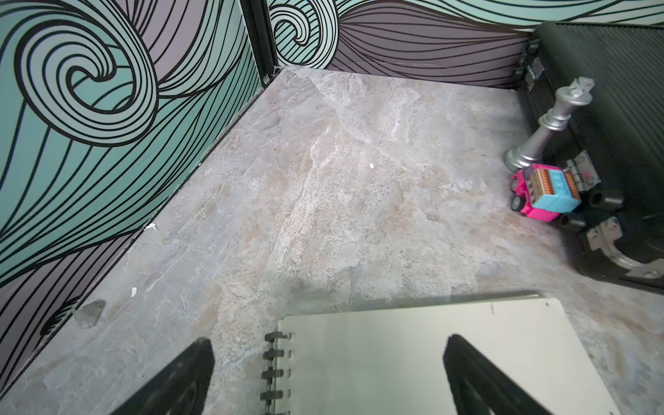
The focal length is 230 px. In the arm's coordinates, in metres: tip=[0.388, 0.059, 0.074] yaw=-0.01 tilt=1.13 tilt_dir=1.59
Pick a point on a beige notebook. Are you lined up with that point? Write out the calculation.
Beige notebook: pixel (360, 362)
Spot straight below the gripper: (334, 364)
Offset right in the image ~ 0.016 m
Offset up in the image ~ 0.000 m
Image right, in the arm's axes = (cos(yaw), sin(yaw)) = (cos(-0.01), sin(-0.01)) = (1.000, -0.010)
Image up, in the arm's axes = (-sin(yaw), cos(yaw)) = (0.010, 1.000)
Move = offset right * image right + offset up * image up = 0.016 * (1.000, -0.010) + 0.000 * (0.010, 1.000) = (0.016, 0.000) m
Goal = tip + move = (0.388, 0.059) + (0.016, 0.000) = (0.404, 0.059) m
Length of the move = sqrt(0.016**2 + 0.000**2) = 0.016 m
Lined up (within 0.02 m)? 0.016 < 0.02, so yes
